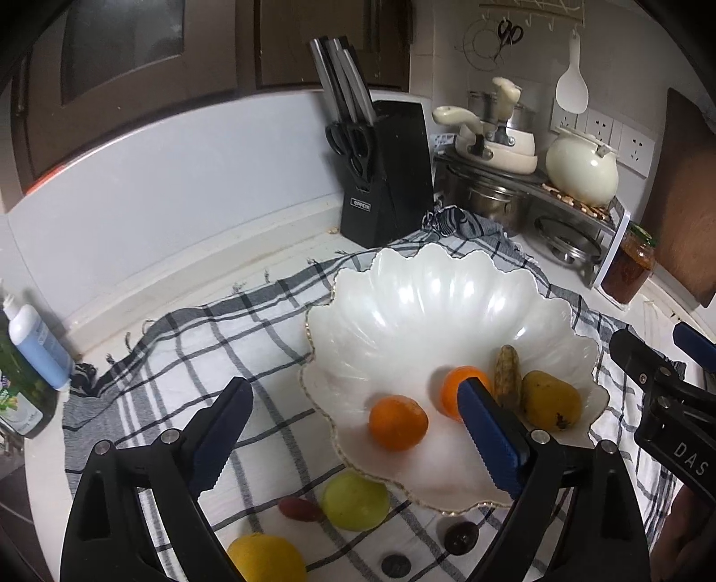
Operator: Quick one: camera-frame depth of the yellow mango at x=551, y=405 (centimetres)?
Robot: It's 18 centimetres away.
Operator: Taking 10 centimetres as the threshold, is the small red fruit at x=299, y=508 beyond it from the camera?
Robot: yes
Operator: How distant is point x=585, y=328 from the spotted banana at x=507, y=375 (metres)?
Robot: approx 0.21 metres
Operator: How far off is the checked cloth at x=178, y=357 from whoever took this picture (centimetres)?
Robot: The depth is 27 centimetres.
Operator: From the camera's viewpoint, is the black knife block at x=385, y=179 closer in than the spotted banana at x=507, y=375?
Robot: no
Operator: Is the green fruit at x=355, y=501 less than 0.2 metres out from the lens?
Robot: yes
